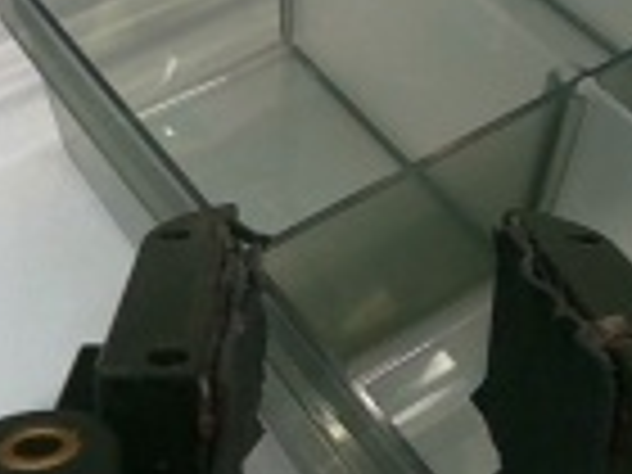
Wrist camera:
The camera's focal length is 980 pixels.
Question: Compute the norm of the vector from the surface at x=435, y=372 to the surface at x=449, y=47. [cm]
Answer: 4.7 cm

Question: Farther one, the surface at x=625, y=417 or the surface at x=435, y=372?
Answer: The surface at x=435, y=372

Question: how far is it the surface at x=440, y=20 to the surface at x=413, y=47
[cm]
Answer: 0.9 cm

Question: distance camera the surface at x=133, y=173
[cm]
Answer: 11.8 cm

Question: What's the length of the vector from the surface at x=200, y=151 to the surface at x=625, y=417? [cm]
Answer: 11.1 cm

